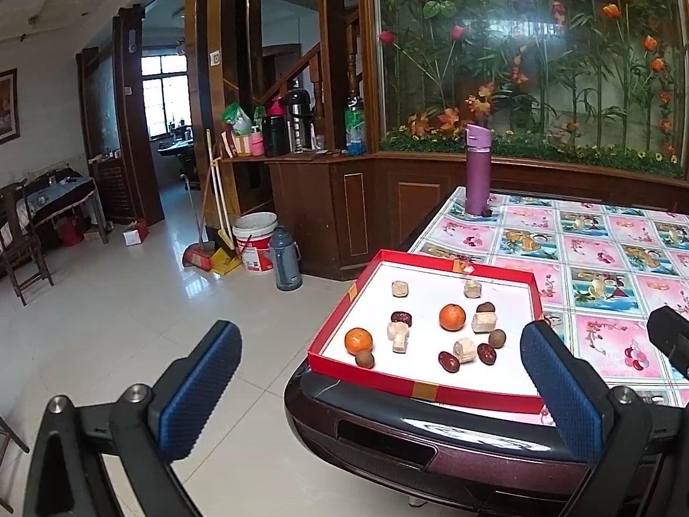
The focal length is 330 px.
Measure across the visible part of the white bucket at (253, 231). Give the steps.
Physical size ≈ 38.9 cm
Opposite edges: (254, 213), (254, 273)
Size in the image = 273 - 213 = 60 px
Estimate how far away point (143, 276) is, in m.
1.98
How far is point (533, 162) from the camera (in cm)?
144.3
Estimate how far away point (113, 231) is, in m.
2.90
